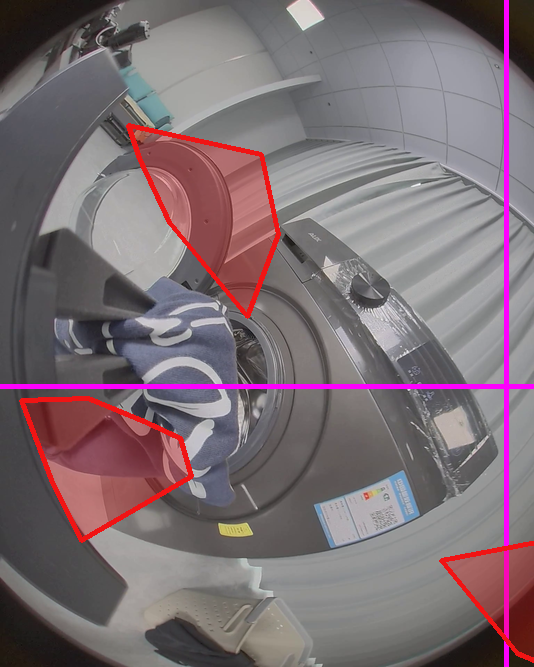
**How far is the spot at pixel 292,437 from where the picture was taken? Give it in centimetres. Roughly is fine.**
approximately 22 cm

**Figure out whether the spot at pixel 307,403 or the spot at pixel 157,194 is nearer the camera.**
the spot at pixel 307,403

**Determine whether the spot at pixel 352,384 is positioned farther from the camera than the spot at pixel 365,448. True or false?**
true

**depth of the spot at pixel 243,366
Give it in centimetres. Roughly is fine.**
approximately 65 cm

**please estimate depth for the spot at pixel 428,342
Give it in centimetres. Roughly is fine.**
approximately 19 cm

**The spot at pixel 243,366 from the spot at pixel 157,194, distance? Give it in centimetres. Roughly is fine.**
approximately 57 cm

